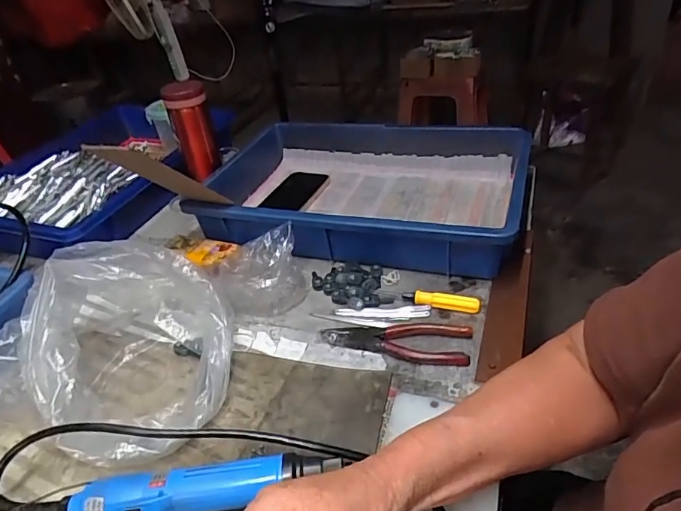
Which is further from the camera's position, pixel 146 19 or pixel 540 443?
pixel 146 19

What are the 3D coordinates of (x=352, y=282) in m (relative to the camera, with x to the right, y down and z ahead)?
(0.014, 0.031, 0.553)

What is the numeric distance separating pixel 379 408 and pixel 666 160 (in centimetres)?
154.1

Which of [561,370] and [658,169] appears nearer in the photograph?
[561,370]

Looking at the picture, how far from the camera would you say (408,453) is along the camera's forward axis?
0.284 m

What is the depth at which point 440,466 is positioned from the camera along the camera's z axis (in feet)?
0.938

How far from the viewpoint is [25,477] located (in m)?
0.414

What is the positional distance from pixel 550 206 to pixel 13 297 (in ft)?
4.867

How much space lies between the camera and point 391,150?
748 millimetres

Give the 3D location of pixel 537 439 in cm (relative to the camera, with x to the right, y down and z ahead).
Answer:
(12.6, 11.8, 30.6)

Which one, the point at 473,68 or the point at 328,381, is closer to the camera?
the point at 328,381

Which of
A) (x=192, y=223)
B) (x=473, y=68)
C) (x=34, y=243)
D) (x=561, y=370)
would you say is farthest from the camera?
(x=473, y=68)

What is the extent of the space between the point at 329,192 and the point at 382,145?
0.378 feet

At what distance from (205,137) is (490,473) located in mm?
605

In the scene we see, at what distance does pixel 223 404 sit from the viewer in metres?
0.450

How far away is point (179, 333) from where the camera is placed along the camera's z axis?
51.1 centimetres

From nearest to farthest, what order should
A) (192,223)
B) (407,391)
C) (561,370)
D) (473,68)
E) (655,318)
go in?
(655,318)
(561,370)
(407,391)
(192,223)
(473,68)

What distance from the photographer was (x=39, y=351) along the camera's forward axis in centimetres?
41.9

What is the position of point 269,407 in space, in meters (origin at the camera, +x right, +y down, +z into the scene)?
(-0.066, 0.142, 0.444)

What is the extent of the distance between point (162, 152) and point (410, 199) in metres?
0.535

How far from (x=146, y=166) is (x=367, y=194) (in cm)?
31.7

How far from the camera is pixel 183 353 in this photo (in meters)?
0.503

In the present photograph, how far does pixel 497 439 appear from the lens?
30.1 centimetres
